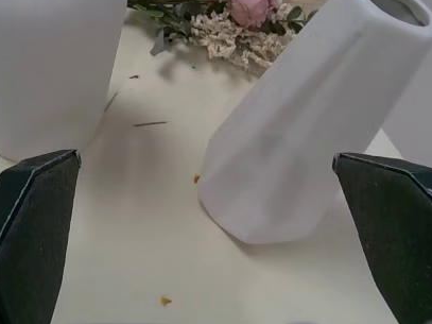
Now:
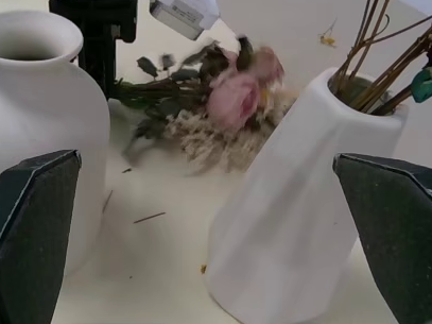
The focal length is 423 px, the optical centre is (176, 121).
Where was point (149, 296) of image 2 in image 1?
[140, 194]
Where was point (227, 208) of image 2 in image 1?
[232, 118]
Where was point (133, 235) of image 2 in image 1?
[132, 136]
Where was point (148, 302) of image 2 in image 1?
[138, 198]
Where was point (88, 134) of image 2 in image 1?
[104, 7]
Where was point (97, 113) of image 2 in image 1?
out of view
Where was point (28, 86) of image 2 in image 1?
out of view
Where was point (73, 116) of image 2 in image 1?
out of view
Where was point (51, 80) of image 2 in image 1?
out of view
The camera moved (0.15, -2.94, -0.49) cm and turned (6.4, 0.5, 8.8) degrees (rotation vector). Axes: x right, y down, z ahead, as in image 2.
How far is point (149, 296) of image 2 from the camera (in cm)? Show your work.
Same point in image 1: (140, 194)
Lens distortion: small
With the camera's turn undone = (140, 194) rotated by (-6.4, -0.5, -8.8) degrees = (151, 249)
Disparity in y = 249 - 296 = -47 px
Pixels from centre = 249 - 121 = 128 px
Depth = (focal length * move down - pixels from centre * move ahead) / disparity = (423 * (-2.94) - 128 * (-0.49)) / (-47) = (-1243.62 - (-62.72)) / (-47) = -1180.9 / (-47) = 25.1 cm
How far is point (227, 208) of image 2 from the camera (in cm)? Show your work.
Same point in image 1: (232, 118)
Lens distortion: small
With the camera's turn undone = (232, 118) rotated by (-6.4, -0.5, -8.8) degrees = (231, 157)
Disparity in y = 157 - 208 = -51 px
Pixels from centre = 157 - 121 = 36 px
Depth = (focal length * move down - pixels from centre * move ahead) / disparity = (423 * (-2.94) - 36 * (-0.49)) / (-51) = (-1243.62 - (-17.64)) / (-51) = -1225.98 / (-51) = 24.0 cm
